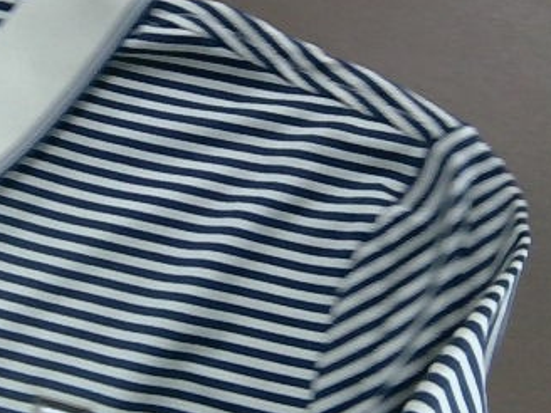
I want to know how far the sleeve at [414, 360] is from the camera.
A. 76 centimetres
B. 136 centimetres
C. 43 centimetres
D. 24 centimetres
D. 24 centimetres
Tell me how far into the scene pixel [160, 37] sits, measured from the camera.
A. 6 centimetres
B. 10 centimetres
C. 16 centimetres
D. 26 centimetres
D. 26 centimetres
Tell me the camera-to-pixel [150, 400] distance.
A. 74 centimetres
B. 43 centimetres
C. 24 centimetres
C. 24 centimetres
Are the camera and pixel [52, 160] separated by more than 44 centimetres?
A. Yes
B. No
B. No
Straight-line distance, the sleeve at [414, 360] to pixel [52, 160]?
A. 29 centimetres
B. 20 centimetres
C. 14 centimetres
C. 14 centimetres
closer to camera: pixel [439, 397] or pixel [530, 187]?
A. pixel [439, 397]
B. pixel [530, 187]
A. pixel [439, 397]
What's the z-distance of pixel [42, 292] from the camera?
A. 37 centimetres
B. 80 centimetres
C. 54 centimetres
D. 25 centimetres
D. 25 centimetres
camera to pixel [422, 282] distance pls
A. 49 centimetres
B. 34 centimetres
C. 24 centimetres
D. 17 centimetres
C. 24 centimetres
